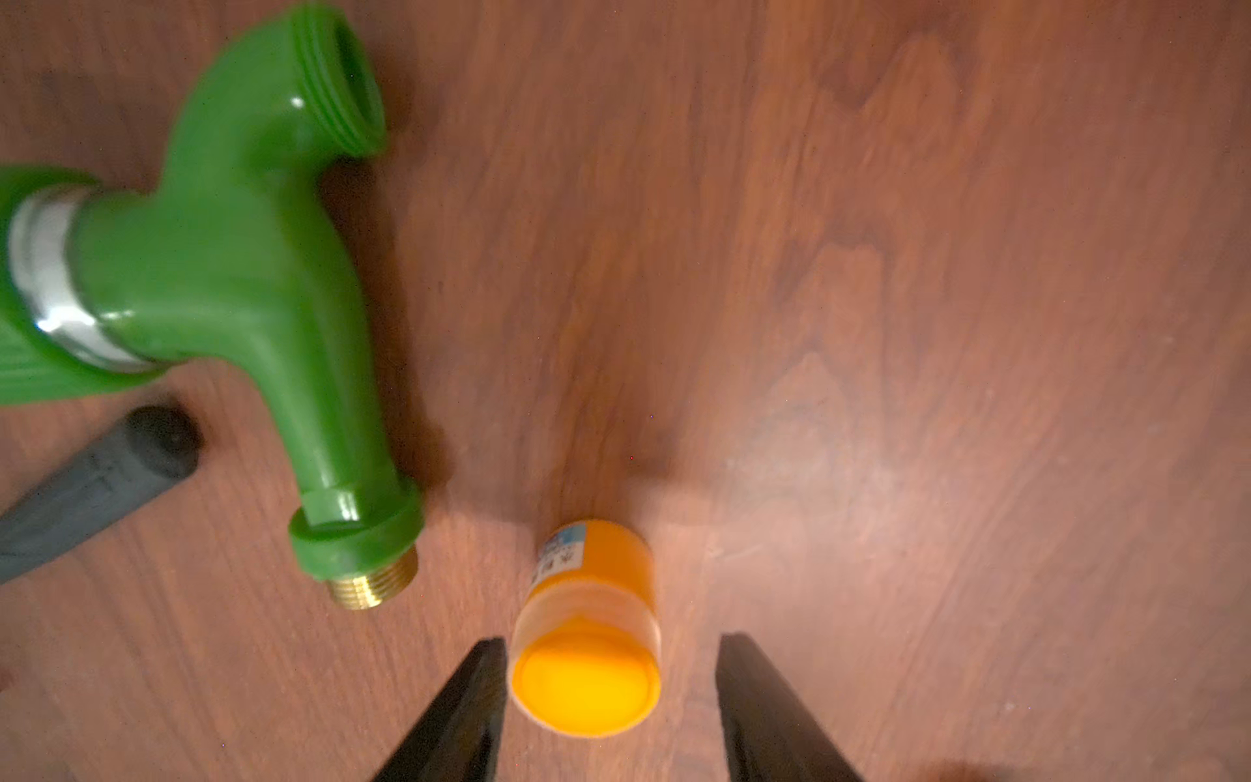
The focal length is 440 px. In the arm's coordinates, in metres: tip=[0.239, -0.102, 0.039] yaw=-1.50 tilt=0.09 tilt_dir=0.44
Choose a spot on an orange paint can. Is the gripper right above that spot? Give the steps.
Orange paint can: at (586, 670)
Going straight down, the gripper lands at: (617, 647)
Error right in the image ~ -0.006 m
Error up in the image ~ 0.004 m
Image right, in the arm's axes = (cos(yaw), sin(yaw)) = (cos(-1.50), sin(-1.50)) = (0.071, -0.997)
Image up, in the arm's axes = (-sin(yaw), cos(yaw)) = (0.997, 0.071)
Move = error right * image right + error up * image up = -0.006 * (0.071, -0.997) + 0.004 * (0.997, 0.071) = (0.004, 0.006) m
New position = tip + move = (0.239, -0.102) + (0.004, 0.006) = (0.243, -0.096) m
Distance to move = sqrt(0.004**2 + 0.006**2) = 0.007 m
Lined up (within 0.02 m)? 0.007 < 0.02, so yes
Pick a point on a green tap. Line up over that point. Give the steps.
Green tap: at (223, 272)
Going straight down, the gripper lands at: (617, 647)
Error right in the image ~ -0.066 m
Error up in the image ~ 0.074 m
Image right, in the arm's axes = (cos(yaw), sin(yaw)) = (cos(-1.50), sin(-1.50)) = (0.071, -0.997)
Image up, in the arm's axes = (-sin(yaw), cos(yaw)) = (0.997, 0.071)
Move = error right * image right + error up * image up = -0.066 * (0.071, -0.997) + 0.074 * (0.997, 0.071) = (0.069, 0.071) m
New position = tip + move = (0.239, -0.102) + (0.069, 0.071) = (0.308, -0.031) m
Distance to move = sqrt(0.069**2 + 0.071**2) = 0.099 m
Lined up before the move (within 0.02 m)? 0.099 >= 0.02, so no
